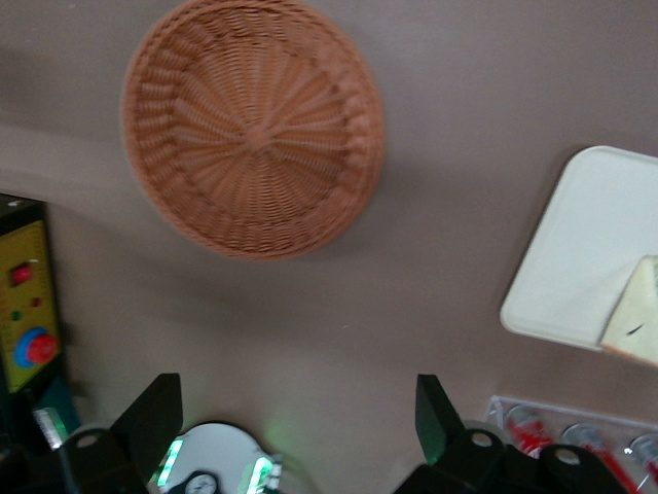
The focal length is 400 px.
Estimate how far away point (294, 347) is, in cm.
61.9
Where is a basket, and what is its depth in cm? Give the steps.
Pixel: (252, 129)
Opposite edges: (122, 130), (385, 130)
Apparent span = 385 - 122 = 263 px
Actual span ≈ 29.3 cm
Distance = focal length · actual span / apparent span = 400 · 29.3 / 263 = 44.6 cm
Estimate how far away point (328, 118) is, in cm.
46.8
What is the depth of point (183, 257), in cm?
57.2
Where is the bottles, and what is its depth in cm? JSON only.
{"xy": [575, 437], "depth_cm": 62.1}
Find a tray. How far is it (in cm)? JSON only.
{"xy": [590, 258], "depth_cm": 52.0}
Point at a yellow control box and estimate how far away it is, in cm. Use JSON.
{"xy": [27, 309], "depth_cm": 54.8}
